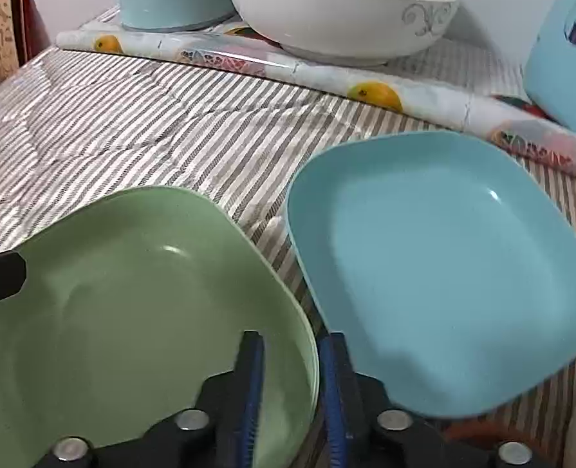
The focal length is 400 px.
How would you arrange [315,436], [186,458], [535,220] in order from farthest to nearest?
[535,220] → [315,436] → [186,458]

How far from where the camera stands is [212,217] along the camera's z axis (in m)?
0.156

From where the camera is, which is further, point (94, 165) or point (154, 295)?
point (94, 165)

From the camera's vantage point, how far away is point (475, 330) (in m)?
0.161

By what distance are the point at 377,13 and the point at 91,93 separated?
22.8 cm

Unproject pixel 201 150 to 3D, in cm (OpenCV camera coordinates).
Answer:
(-5.3, -5.1, 23.7)

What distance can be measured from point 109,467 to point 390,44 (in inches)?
10.95

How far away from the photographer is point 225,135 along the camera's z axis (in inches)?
9.68

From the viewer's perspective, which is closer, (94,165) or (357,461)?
(357,461)

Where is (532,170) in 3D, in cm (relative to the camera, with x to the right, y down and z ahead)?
(17.0, -4.5, 23.6)

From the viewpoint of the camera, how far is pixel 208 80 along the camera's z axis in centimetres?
28.7

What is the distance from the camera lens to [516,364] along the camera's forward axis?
0.482 ft

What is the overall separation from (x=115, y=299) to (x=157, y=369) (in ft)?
0.125

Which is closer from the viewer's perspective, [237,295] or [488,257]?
[237,295]

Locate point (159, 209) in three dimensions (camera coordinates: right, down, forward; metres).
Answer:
(-0.055, -0.011, 0.165)

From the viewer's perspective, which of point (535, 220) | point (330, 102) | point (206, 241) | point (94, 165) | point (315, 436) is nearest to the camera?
point (315, 436)

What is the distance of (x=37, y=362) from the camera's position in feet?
0.467

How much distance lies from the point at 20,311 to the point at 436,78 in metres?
0.335

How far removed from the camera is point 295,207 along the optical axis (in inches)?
6.87

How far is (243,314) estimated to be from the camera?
5.66 inches

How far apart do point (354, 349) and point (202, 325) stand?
0.061 metres

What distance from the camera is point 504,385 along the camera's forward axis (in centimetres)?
13.8

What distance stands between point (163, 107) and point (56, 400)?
207mm
